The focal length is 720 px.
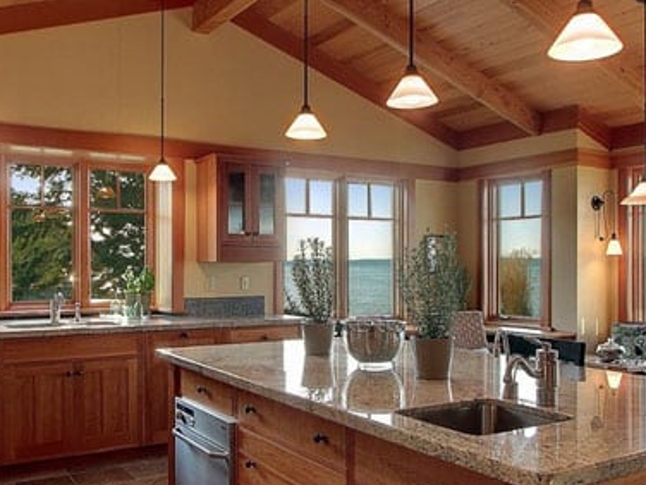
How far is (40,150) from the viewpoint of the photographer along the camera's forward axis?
5327 millimetres

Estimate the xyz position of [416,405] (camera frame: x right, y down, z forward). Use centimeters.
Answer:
(28, 50, 221)

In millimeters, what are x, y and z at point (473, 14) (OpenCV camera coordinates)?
(1142, -1739, 5623)

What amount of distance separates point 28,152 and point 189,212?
1335 mm

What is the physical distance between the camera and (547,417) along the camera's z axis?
2130 millimetres

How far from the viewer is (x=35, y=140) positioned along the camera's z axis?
522 centimetres

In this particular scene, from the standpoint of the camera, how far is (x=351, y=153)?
6872 millimetres

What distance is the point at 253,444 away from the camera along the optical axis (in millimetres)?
2769

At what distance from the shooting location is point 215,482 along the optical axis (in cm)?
300

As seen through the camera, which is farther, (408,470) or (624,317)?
(624,317)

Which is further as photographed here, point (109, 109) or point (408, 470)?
point (109, 109)

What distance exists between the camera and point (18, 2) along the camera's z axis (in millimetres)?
5054

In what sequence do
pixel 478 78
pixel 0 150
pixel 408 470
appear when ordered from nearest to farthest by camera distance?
pixel 408 470 → pixel 0 150 → pixel 478 78

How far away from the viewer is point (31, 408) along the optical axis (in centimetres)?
457

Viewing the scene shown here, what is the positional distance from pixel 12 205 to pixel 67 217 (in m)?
0.41

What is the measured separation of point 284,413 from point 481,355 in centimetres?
121

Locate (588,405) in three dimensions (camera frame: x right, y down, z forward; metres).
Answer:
(0.81, 0.50, 2.25)

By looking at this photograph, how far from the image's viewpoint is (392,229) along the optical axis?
725 centimetres

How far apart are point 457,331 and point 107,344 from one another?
93.6 inches

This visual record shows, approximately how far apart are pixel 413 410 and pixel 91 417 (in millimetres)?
3269

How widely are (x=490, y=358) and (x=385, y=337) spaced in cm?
71

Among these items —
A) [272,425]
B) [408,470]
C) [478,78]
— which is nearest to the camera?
[408,470]

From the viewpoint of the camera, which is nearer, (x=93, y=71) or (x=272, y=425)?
(x=272, y=425)
